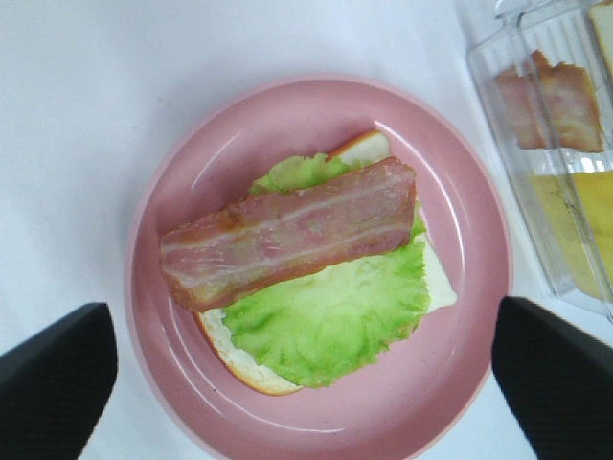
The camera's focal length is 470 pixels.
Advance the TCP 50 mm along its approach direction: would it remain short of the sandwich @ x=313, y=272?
yes
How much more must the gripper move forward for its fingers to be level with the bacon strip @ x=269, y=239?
That'd be 10 cm.
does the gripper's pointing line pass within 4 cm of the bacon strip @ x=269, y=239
yes
